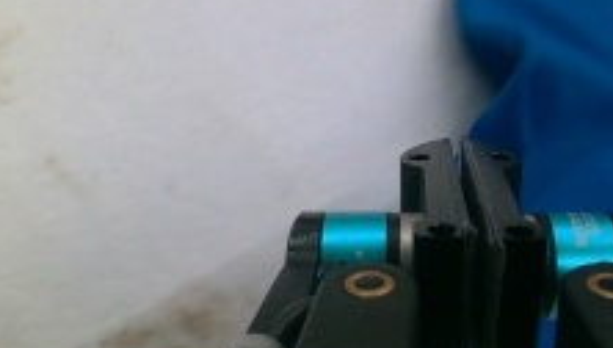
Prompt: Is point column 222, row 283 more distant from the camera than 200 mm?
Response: no

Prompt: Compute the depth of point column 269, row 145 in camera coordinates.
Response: approx. 141 mm

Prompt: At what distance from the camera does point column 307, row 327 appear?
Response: approx. 66 mm

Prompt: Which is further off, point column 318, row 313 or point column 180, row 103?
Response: point column 180, row 103

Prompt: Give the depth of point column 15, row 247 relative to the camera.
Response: approx. 117 mm

